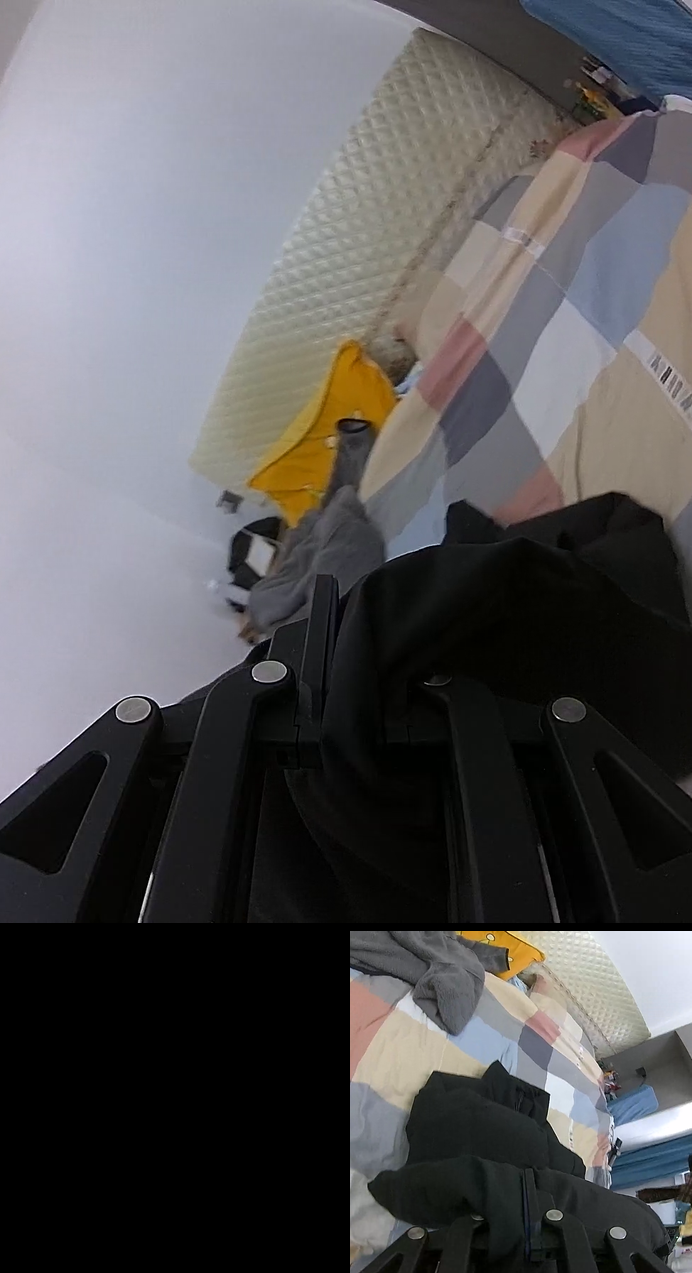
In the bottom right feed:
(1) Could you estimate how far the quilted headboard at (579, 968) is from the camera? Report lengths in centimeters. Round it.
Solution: 101 centimeters
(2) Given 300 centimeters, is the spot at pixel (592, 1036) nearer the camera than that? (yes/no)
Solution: yes
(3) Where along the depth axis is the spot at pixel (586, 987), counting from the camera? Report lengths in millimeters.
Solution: 1102 millimeters
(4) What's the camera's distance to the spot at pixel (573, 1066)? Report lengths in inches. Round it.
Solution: 40 inches
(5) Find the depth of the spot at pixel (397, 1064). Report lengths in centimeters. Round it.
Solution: 38 centimeters
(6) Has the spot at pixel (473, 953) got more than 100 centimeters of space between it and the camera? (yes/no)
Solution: no
